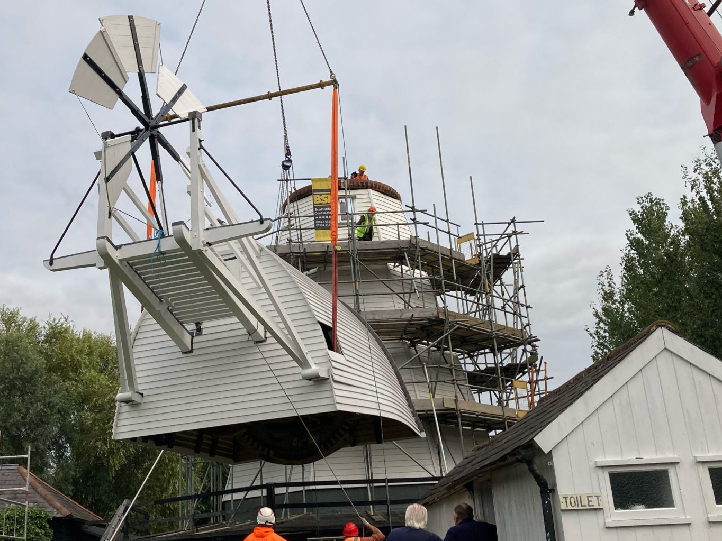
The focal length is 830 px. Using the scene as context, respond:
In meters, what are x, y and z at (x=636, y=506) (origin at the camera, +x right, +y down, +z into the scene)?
(2.41, 2.07, 7.48)

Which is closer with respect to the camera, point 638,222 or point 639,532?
point 639,532

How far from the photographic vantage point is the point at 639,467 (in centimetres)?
757

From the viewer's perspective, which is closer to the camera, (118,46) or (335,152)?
(118,46)

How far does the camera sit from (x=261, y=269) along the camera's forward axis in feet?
45.2

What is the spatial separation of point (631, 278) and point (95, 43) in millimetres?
26043

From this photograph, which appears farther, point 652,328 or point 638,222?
point 638,222

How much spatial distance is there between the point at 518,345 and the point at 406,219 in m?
5.10

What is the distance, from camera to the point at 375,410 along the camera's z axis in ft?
49.6

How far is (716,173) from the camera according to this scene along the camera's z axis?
26.3 meters

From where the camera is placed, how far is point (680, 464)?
7.56 meters

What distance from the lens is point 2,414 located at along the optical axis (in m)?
33.6

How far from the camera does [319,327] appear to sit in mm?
14620

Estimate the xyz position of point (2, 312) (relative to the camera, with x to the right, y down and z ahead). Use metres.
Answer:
(-17.35, 2.05, 39.51)

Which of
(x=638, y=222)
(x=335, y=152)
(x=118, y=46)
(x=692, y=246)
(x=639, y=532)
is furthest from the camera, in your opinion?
(x=638, y=222)

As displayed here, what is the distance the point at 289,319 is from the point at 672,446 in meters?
7.88

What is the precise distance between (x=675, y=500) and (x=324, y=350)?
25.0ft

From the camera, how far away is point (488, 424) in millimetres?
21961

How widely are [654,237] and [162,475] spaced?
22.1m

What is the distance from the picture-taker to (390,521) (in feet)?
50.5

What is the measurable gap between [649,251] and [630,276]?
1.96m

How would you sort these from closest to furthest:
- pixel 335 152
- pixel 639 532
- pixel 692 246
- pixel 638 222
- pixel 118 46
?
pixel 639 532 < pixel 118 46 < pixel 335 152 < pixel 692 246 < pixel 638 222

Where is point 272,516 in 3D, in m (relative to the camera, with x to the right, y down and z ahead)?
(-0.98, 2.72, 9.23)
